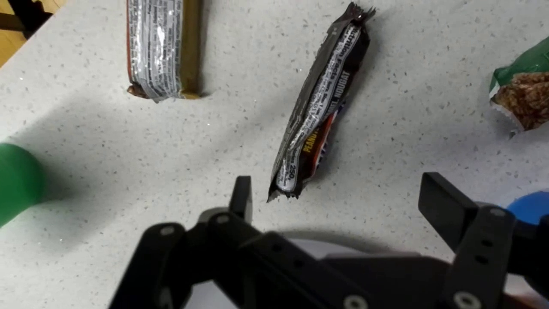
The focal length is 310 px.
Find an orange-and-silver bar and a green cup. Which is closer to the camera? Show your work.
Orange-and-silver bar: at (158, 47), depth ≈ 19.8 cm
Green cup: at (19, 184), depth ≈ 24.3 cm
Comparison: 19.8 < 24.3
Closer: orange-and-silver bar
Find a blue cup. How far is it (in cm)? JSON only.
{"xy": [532, 206], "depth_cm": 21.8}
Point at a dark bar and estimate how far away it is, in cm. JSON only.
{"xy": [317, 107], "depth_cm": 19.8}
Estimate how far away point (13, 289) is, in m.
0.300
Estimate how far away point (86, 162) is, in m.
0.255
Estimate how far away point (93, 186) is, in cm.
26.0
